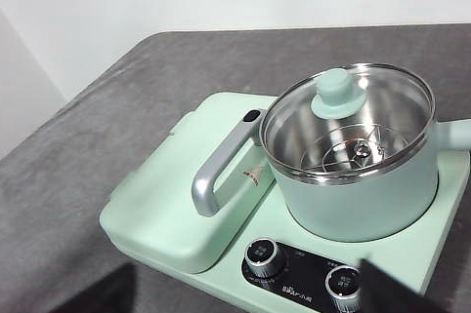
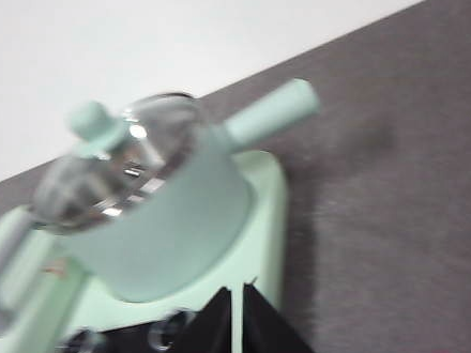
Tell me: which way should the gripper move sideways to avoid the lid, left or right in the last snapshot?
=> Right
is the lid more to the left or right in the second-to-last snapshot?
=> Right
